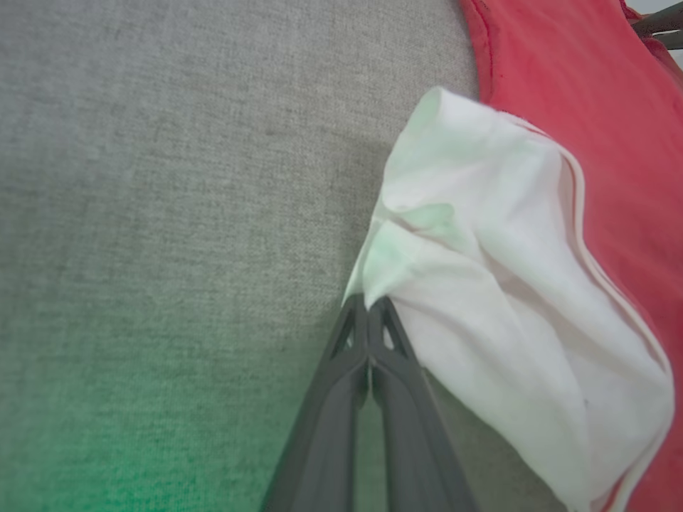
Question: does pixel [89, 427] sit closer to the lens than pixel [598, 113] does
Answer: yes

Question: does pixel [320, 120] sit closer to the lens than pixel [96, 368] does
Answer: no

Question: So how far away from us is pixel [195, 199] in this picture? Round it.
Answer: 9 cm

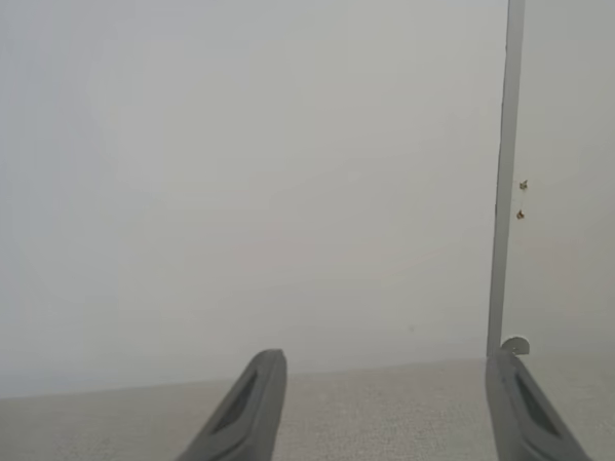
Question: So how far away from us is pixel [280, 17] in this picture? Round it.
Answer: 52 cm

